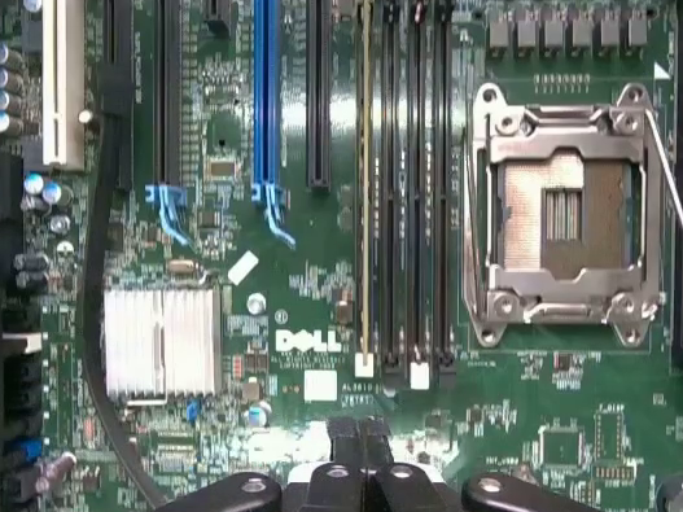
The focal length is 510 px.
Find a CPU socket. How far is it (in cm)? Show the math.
Pixel: (563, 187)
Edges: (567, 322), (569, 106)
Apparent size = sqrt((569 - 567)**2 + (322 - 106)**2) = 216 px
Physical size ~ 8.4 cm
Depth = focal length * physical size / apparent size = 510 * 8.4 / 216 = 19.8 cm
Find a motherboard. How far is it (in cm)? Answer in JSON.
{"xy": [397, 209], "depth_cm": 20.4}
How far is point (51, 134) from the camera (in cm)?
19.8
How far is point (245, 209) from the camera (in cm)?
20.9
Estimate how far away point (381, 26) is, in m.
0.201
